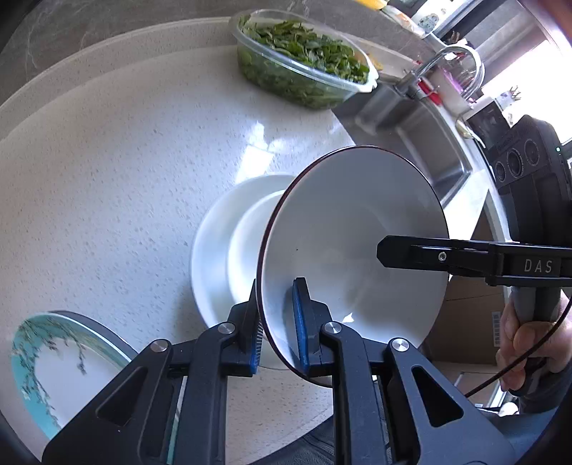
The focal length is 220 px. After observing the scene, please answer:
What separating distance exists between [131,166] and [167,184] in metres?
0.057

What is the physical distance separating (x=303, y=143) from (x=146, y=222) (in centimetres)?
23.3

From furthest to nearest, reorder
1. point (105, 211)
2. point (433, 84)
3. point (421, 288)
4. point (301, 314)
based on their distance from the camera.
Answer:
point (433, 84)
point (105, 211)
point (421, 288)
point (301, 314)

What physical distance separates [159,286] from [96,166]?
0.561ft

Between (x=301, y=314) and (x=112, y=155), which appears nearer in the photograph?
(x=301, y=314)

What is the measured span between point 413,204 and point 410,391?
10.4 centimetres

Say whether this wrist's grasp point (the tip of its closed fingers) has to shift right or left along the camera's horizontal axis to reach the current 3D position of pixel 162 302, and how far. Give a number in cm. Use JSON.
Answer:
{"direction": "left", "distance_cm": 11.0}

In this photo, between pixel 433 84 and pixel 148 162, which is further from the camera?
pixel 433 84

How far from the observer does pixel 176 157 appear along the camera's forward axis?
9.10 inches

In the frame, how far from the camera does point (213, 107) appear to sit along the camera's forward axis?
0.891ft

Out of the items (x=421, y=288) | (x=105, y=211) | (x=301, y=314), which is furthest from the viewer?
(x=105, y=211)

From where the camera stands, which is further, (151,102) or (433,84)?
(433,84)

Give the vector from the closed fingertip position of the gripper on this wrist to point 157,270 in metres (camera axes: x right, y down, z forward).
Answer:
(-0.118, 0.000, 0.059)

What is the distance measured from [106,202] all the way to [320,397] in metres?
0.326

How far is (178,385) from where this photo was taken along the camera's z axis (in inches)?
2.22

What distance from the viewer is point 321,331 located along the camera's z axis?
0.071m

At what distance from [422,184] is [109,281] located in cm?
26.5

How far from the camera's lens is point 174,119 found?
245 millimetres

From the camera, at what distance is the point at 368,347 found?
2.50 inches

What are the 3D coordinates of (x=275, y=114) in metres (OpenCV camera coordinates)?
(-0.007, -0.182, 0.306)

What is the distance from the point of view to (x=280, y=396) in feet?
0.633

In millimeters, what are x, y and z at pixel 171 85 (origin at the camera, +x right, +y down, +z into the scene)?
(-169, -232, 260)

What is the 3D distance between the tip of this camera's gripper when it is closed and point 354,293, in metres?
0.047

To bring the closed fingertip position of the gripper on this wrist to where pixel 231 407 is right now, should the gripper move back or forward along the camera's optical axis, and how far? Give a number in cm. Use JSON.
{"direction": "forward", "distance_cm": 4.3}

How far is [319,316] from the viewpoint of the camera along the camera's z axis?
81 millimetres

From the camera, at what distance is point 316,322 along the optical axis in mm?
77

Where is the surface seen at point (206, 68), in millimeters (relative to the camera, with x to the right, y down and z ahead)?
(-128, -287, 292)
